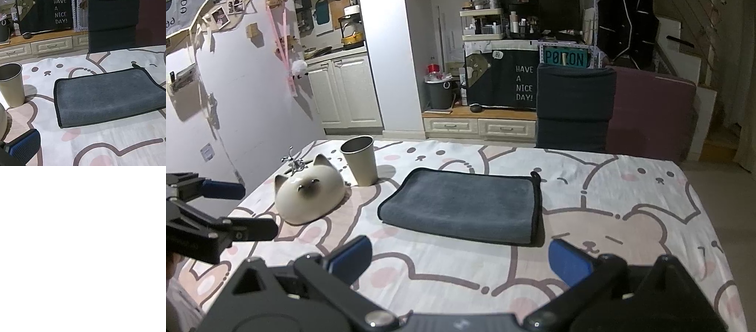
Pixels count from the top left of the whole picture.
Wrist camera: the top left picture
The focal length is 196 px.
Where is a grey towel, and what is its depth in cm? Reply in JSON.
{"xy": [109, 96], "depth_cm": 53.5}
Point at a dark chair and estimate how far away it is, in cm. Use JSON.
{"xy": [113, 20], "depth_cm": 132.0}
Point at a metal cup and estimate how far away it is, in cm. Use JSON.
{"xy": [9, 84], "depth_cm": 45.0}
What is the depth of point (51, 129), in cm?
45.2
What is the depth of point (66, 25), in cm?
219.0
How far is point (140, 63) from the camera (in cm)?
69.7
